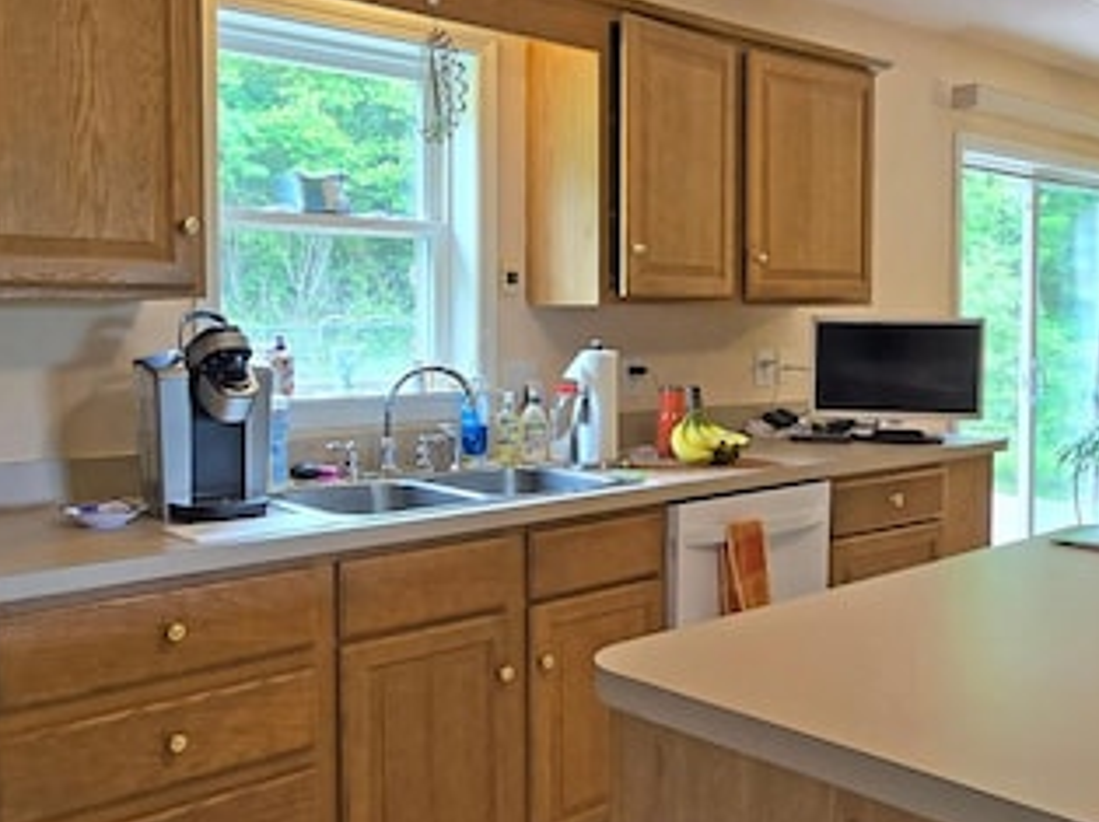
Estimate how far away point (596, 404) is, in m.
3.201
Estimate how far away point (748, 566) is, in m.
3.004
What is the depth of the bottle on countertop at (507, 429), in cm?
322.7
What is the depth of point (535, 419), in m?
3.258
